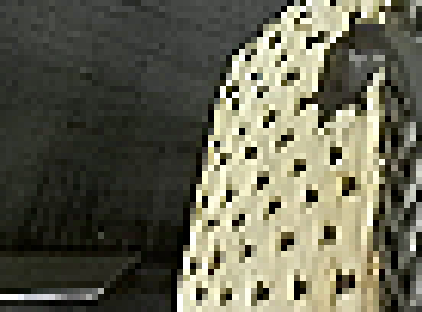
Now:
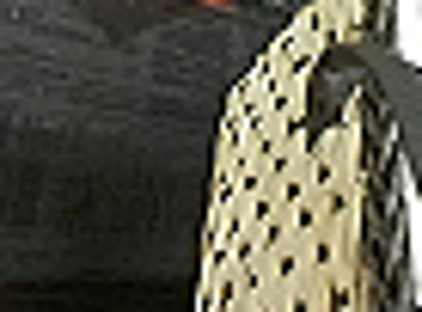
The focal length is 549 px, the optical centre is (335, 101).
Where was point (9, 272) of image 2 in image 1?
out of view
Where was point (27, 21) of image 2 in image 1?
out of view
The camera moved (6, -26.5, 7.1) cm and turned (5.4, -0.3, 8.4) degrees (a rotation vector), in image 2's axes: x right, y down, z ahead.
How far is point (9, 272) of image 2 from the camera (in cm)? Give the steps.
In image 1: out of view, so can't triangulate
Depth by eye ≈ 69.1 cm
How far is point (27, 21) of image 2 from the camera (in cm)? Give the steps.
In image 1: out of view, so can't triangulate
Depth by eye ≈ 77.9 cm
